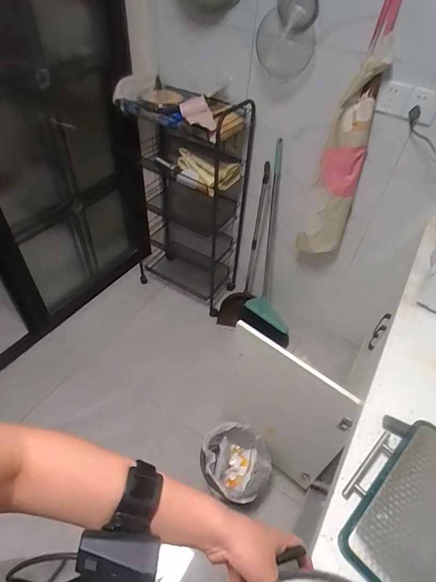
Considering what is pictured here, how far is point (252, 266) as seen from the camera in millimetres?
1766

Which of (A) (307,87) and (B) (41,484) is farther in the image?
(A) (307,87)

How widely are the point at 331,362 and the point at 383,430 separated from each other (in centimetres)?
117.8

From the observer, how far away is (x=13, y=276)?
1650 mm

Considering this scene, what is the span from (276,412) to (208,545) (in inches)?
40.58

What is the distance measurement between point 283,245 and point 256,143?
0.44 metres

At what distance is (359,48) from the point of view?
107.3 cm

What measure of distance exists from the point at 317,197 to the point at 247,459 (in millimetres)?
1006

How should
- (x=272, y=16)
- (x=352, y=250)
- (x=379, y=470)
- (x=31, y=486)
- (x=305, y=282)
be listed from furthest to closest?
(x=305, y=282)
(x=352, y=250)
(x=272, y=16)
(x=379, y=470)
(x=31, y=486)

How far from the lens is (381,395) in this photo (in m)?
0.76

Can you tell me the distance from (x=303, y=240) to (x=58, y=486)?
1307 millimetres

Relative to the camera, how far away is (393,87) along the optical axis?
3.403 feet

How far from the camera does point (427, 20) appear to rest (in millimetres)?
1117

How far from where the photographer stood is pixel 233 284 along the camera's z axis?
1920 mm

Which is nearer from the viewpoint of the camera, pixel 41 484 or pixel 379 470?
pixel 41 484

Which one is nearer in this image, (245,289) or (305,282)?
(305,282)

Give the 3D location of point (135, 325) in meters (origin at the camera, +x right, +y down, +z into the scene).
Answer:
(-0.436, 0.184, 1.816)

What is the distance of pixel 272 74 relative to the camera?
3.758ft

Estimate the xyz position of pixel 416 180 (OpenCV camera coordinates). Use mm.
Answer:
(687, -381, 1194)

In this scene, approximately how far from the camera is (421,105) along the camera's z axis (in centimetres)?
104.3

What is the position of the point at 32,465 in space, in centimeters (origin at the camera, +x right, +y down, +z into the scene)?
(-16.3, 15.4, 30.4)

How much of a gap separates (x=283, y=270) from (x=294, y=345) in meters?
0.44

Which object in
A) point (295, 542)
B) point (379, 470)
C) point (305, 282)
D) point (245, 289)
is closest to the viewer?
point (295, 542)
